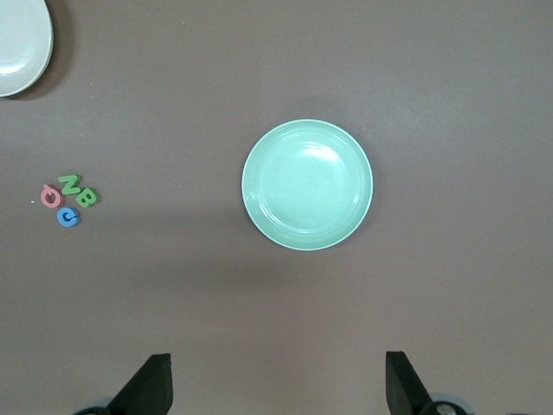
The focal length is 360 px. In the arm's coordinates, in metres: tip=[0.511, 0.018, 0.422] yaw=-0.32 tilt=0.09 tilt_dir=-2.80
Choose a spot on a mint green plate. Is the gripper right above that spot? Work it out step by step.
Mint green plate: pixel (307, 180)
Where the gripper would land: (311, 219)
Offset right in the image ≈ -0.005 m
Offset up in the image ≈ 0.062 m
Image right, in the arm's axes = (cos(yaw), sin(yaw)) = (cos(-0.32), sin(-0.32)) = (0.949, -0.315)
Image up, in the arm's axes = (-sin(yaw), cos(yaw)) = (0.315, 0.949)
Move = offset right × image right + offset up × image up = -0.005 × (0.949, -0.315) + 0.062 × (0.315, 0.949) = (0.015, 0.060) m
Target = tip + move = (0.511, 0.018) + (0.015, 0.060) = (0.526, 0.078) m
Distance to move = √(0.015² + 0.060²) = 0.062 m
Lined up (within 0.02 m)? 0.062 ≥ 0.02, so no
